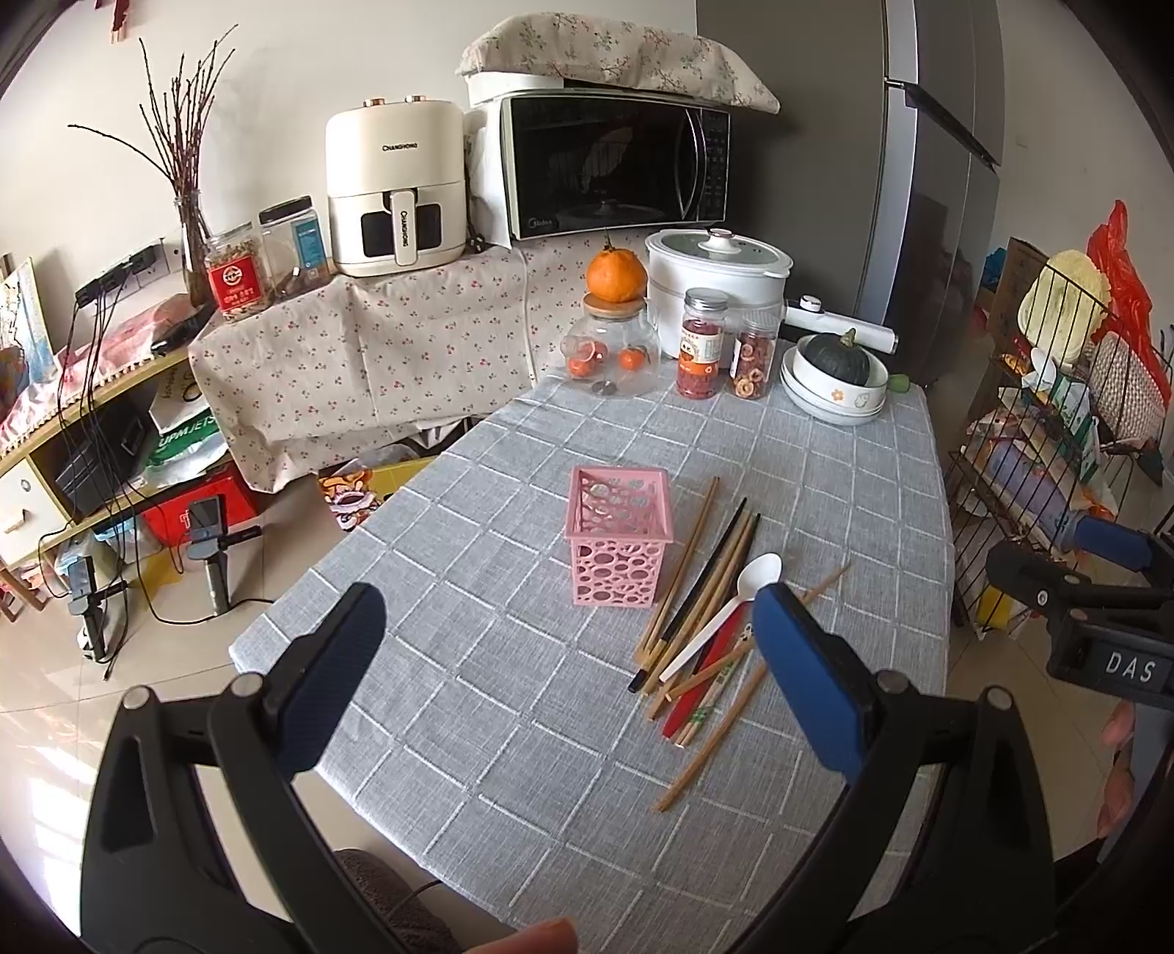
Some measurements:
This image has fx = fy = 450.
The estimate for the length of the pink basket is 116 mm.
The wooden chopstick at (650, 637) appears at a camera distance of 346 mm.
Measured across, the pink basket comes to 75 mm.
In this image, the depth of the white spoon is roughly 375 mm.
